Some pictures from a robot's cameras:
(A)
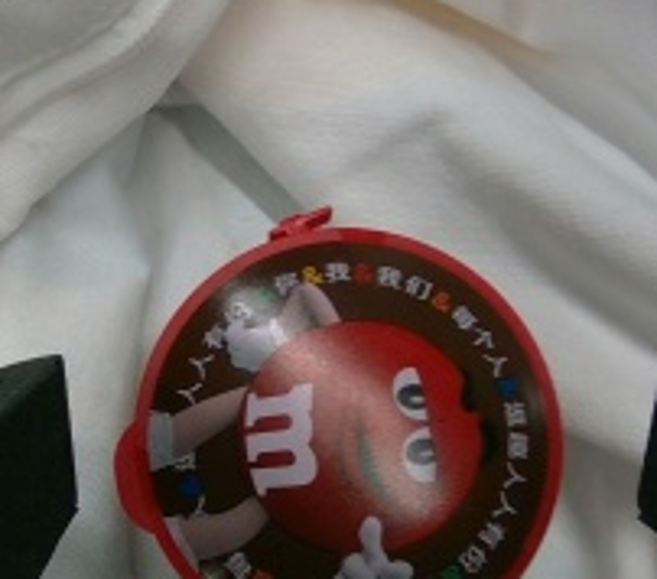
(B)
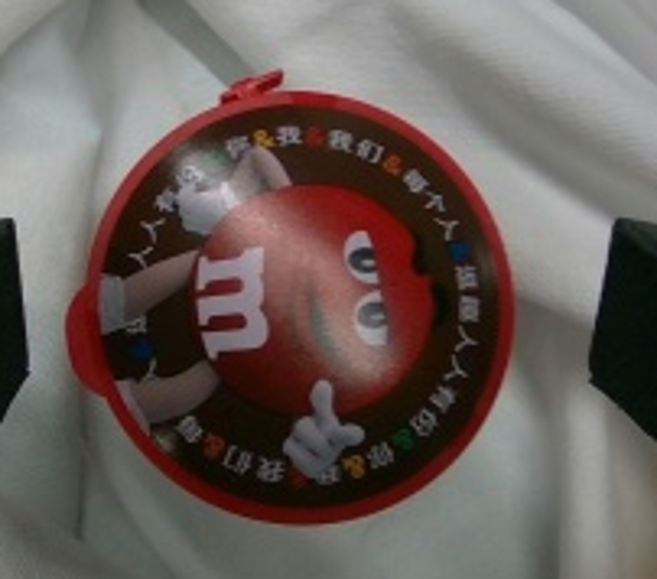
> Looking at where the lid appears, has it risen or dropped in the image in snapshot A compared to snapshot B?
dropped
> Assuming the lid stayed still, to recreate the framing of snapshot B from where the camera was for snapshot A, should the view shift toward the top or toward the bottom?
toward the bottom
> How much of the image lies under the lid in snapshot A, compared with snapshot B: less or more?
less
